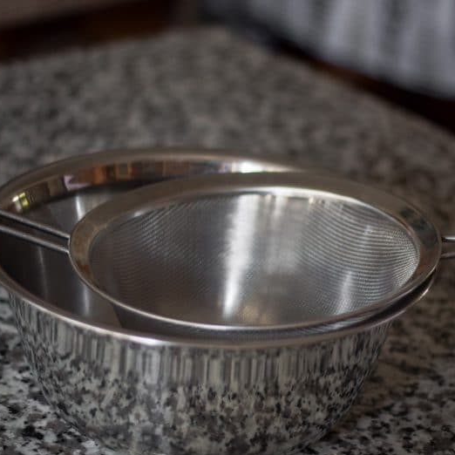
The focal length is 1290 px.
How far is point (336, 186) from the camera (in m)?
0.726
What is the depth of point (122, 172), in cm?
76.8
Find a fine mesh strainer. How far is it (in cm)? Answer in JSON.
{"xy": [255, 253], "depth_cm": 75.1}
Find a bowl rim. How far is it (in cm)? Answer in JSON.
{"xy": [143, 336], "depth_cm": 57.9}
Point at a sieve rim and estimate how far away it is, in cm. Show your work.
Location: (260, 185)
Edge pixels: (71, 232), (440, 237)
Size in pixels = √((440 − 71)² + (237 − 232)²) = 369 px
True size ≈ 20.1 cm
Depth = focal length × true size ÷ size in pixels = 1290 × 20.1 ÷ 369 = 70.3 cm
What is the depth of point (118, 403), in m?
0.610
